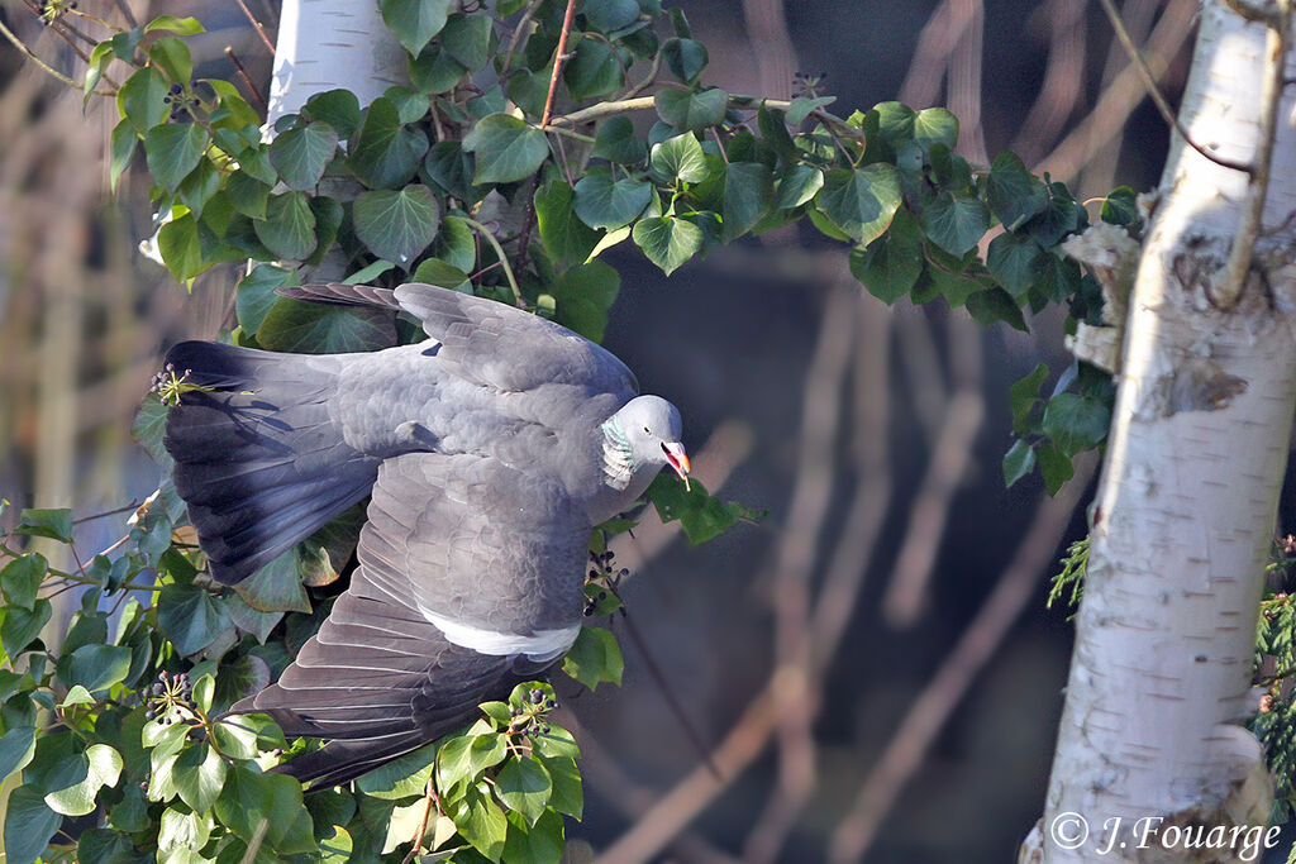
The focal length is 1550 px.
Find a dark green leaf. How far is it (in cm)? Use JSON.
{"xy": [325, 329], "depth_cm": 108.7}
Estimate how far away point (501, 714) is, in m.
0.991
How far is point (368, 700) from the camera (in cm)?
98.5
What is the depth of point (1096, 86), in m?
1.433
